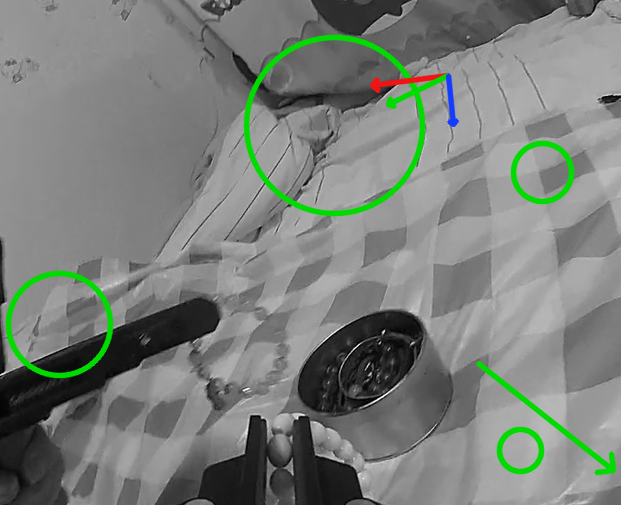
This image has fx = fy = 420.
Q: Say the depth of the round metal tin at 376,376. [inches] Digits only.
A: 10.9
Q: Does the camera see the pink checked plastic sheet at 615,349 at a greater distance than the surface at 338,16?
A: no
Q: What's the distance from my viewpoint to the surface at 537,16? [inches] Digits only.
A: 29.4
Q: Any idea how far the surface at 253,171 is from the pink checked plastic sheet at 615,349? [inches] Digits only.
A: 29.0
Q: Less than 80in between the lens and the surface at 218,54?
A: yes
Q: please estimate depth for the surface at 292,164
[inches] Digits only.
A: 33.3
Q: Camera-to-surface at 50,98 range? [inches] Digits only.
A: 39.2
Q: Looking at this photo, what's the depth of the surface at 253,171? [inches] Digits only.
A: 32.4
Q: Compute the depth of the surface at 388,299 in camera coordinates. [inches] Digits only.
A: 14.6
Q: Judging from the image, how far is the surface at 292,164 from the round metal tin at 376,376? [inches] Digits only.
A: 24.9
